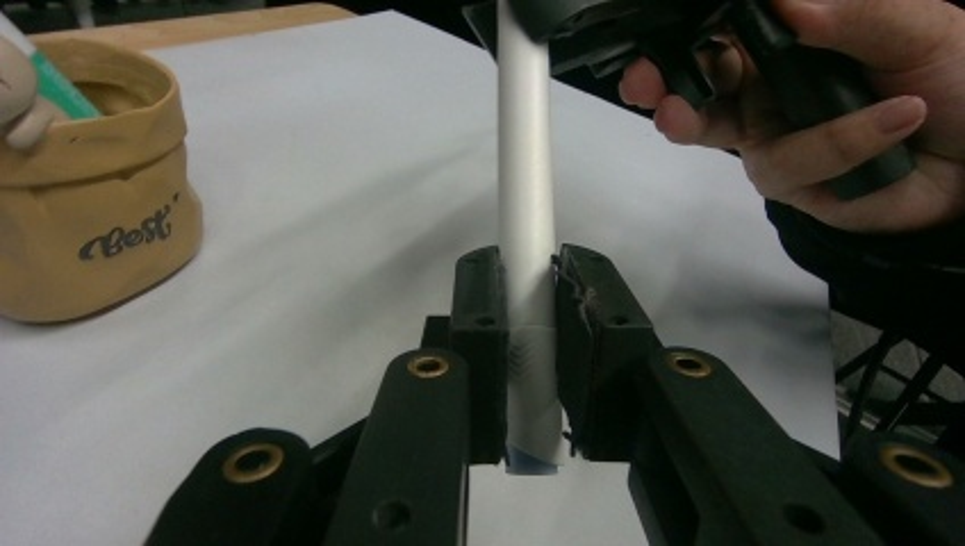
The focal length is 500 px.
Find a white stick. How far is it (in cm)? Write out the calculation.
Position in the image: (526, 228)
Edges: (499, 237), (553, 235)
Span in pixels = √((553 − 499)² + (237 − 235)²) = 54 px
Physical span ≈ 1.0 cm
Distance = focal length × physical span ÷ span in pixels = 500 × 1.0 ÷ 54 = 9.3 cm
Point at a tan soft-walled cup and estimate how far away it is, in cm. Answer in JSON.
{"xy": [99, 199], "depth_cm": 16.4}
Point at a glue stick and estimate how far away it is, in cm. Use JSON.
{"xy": [55, 87], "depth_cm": 16.8}
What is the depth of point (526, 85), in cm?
10.0
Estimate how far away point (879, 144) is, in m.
0.155
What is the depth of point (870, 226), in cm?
19.6
